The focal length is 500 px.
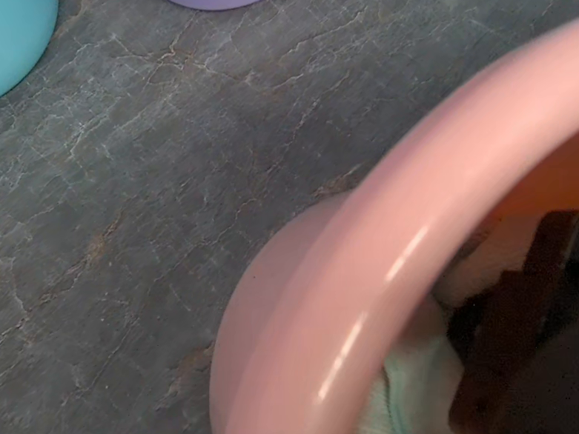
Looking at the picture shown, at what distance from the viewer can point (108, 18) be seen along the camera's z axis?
15.41 inches

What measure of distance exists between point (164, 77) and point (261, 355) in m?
0.333

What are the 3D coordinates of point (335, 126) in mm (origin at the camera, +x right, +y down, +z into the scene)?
(29, -59, 348)

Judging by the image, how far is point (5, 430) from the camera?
29.7 centimetres

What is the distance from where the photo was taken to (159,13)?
0.389m

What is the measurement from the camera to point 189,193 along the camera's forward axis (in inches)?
13.34

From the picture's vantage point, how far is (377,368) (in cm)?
7.2

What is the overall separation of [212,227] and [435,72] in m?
0.183

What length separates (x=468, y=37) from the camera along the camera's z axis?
36.3 cm

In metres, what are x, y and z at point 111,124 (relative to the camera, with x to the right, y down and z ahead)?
(-0.134, -0.066, 0.360)

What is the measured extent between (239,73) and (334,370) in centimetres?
32.3

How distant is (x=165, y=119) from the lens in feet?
1.174

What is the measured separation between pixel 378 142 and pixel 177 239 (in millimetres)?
147

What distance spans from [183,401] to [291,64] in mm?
228

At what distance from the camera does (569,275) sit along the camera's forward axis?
131 mm

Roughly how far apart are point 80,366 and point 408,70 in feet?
0.943

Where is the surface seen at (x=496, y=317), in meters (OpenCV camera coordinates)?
(0.053, 0.024, 0.138)

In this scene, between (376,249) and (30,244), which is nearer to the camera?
(376,249)

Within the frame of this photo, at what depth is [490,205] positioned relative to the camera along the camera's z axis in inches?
2.98
